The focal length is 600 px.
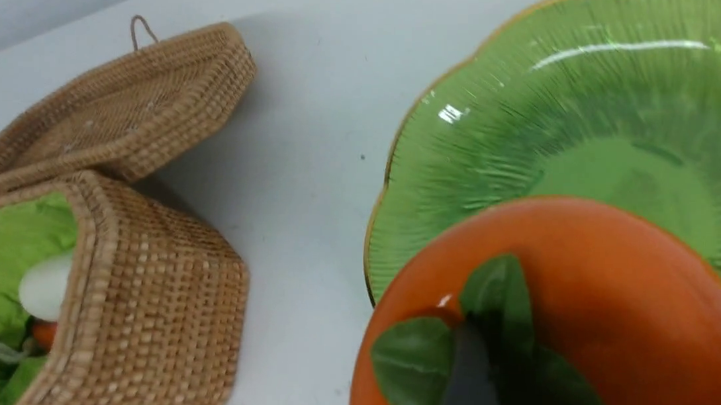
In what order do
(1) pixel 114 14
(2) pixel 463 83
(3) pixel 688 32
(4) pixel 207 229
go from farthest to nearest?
(1) pixel 114 14, (4) pixel 207 229, (2) pixel 463 83, (3) pixel 688 32

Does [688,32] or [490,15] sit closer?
[688,32]

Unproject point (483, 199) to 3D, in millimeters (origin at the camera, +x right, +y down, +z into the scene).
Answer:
(73, -2, 355)

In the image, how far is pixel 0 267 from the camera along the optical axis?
0.503m

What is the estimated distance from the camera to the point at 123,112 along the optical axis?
53.9 centimetres

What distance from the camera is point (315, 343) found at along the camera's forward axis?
0.387 m

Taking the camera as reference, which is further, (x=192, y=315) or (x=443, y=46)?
(x=443, y=46)

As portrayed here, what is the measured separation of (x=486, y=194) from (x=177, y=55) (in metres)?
0.335

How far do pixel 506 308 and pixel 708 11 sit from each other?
26.1 centimetres

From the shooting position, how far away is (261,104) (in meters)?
0.511

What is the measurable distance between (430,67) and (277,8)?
0.191 m

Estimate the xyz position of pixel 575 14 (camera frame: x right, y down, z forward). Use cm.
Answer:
(11.8, -10.3, 32.9)

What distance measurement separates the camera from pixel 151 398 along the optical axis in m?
0.359

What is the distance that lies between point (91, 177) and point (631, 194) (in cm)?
31.8

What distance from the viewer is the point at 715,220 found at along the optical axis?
28.5 cm

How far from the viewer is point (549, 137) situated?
346 mm

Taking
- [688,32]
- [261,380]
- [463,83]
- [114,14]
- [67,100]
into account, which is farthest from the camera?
[114,14]

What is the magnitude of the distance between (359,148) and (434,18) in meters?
0.110

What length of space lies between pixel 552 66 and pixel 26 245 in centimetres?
41.3

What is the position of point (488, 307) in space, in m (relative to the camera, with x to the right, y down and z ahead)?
(0.023, 0.019, 0.105)

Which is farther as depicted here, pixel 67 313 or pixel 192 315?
pixel 192 315

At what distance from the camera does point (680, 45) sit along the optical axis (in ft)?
0.993

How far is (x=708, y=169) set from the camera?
295 mm
